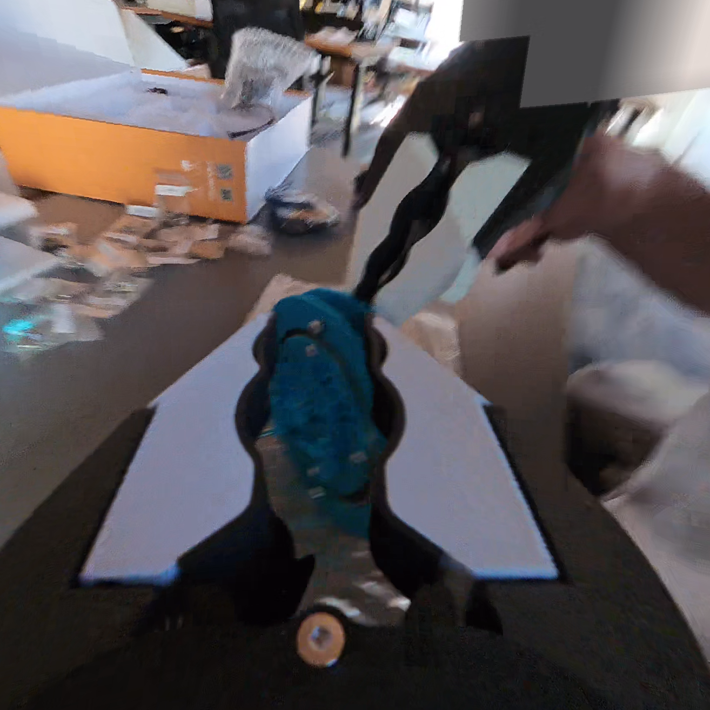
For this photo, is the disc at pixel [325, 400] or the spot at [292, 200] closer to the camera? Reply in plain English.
The disc at pixel [325, 400], I think.
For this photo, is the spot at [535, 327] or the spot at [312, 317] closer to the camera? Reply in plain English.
The spot at [312, 317], I think.
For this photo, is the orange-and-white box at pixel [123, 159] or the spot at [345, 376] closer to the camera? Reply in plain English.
The spot at [345, 376], I think.
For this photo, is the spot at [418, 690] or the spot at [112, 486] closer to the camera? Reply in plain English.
The spot at [418, 690], I think.
